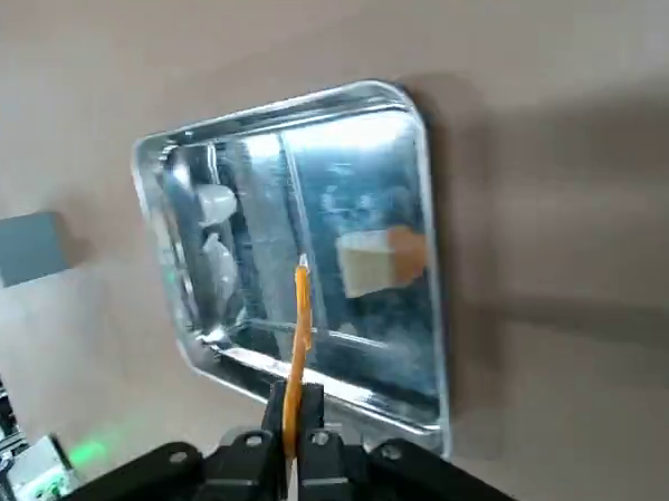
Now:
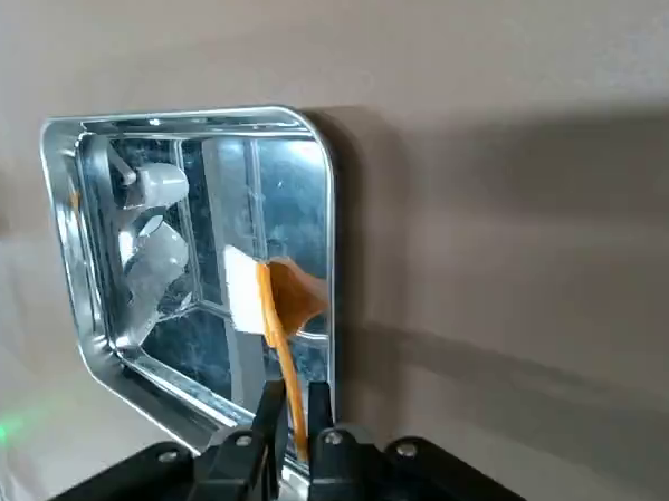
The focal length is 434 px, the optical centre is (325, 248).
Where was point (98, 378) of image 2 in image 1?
[199, 369]
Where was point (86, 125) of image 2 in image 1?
[172, 138]
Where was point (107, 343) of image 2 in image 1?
[203, 337]
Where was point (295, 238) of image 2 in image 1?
[383, 203]
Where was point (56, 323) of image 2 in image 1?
[148, 330]
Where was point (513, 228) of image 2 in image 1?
[595, 151]
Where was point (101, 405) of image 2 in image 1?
[197, 401]
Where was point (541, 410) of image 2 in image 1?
[643, 315]
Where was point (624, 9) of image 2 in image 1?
out of view
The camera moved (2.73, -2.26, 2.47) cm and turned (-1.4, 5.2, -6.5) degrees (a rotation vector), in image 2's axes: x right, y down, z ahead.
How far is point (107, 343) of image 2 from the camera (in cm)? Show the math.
In image 1: (203, 337)
Lens distortion: small
Without the rotation = (203, 337) rotated by (1.4, -5.2, 6.5) degrees = (151, 312)
Disparity in x = 151 - 107 = 44 px
Pixels from centre = 151 - 325 = -174 px
Depth = (focal length * move right - pixels from centre * move ahead) / disparity = (434 * 2.73 - (-174) * 2.47) / 44 = (1184.82 - (-429.78)) / 44 = 1614.6 / 44 = 36.7 cm
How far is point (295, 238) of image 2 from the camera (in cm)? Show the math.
In image 1: (383, 203)
Lens distortion: small
Without the rotation = (383, 203) rotated by (1.4, -5.2, 6.5) degrees = (349, 197)
Disparity in x = 349 - 295 = 54 px
Pixels from centre = 349 - 325 = 24 px
Depth = (focal length * move right - pixels from centre * move ahead) / disparity = (434 * 2.73 - 24 * 2.47) / 54 = (1184.82 - 59.28) / 54 = 1125.54 / 54 = 20.8 cm
